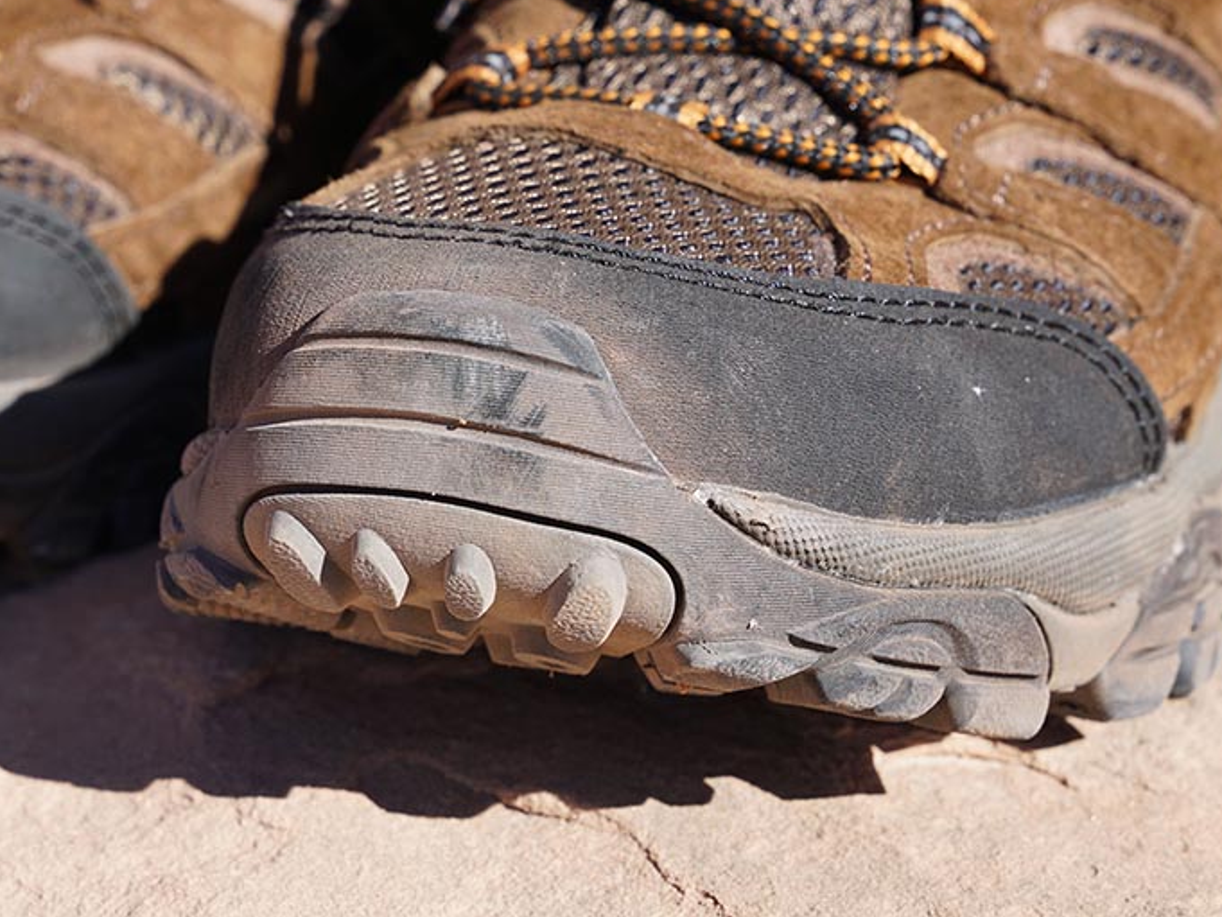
Taking its longest dimension, the black rubber toe cap @ 758,368 measures about 0.107 metres.
The camera sees the gray midsole @ 1020,551 at a depth of 0.375 metres.
The distance from the camera to the rubber outsole @ 659,569 is 0.357 metres.
